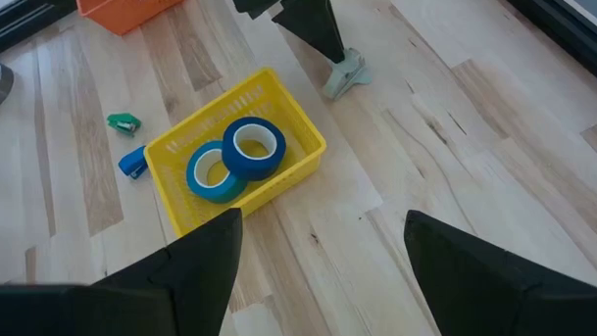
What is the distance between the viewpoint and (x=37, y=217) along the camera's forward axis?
38.9 cm

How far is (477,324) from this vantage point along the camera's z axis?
7.1cm

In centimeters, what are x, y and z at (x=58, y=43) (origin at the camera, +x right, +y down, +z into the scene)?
(-38.8, -20.1, 50.4)

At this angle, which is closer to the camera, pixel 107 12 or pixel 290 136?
pixel 290 136

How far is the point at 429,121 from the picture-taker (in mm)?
317

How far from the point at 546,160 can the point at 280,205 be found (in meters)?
0.244

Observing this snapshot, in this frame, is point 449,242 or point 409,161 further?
point 409,161

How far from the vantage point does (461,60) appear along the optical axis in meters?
0.333

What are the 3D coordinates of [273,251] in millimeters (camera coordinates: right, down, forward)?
(-24, 81, 308)

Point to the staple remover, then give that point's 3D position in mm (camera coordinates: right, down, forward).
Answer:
[346,75], at (49, -94, 326)

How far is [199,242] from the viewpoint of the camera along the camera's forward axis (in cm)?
7.8

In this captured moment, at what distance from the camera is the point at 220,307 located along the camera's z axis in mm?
85

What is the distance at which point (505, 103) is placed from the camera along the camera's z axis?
12.07 inches

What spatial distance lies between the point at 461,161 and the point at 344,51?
155mm

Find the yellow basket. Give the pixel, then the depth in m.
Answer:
(198, 129), 0.329 m

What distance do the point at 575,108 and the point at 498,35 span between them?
103 mm

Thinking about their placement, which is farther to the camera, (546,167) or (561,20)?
(561,20)

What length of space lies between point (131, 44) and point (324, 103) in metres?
0.315

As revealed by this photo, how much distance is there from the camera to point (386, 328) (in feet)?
0.865
